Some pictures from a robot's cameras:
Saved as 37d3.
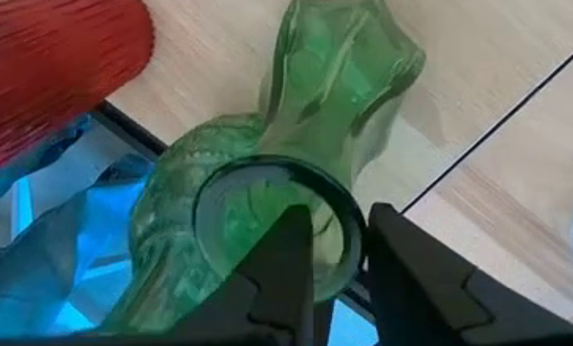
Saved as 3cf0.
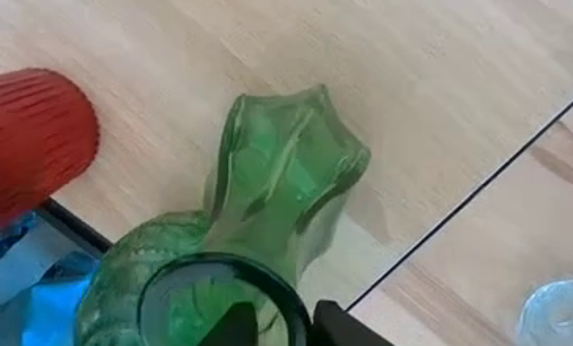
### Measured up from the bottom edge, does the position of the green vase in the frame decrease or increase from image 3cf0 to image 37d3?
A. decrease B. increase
B

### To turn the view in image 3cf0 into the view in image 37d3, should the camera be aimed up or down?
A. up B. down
B

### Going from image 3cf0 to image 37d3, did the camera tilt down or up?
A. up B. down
B

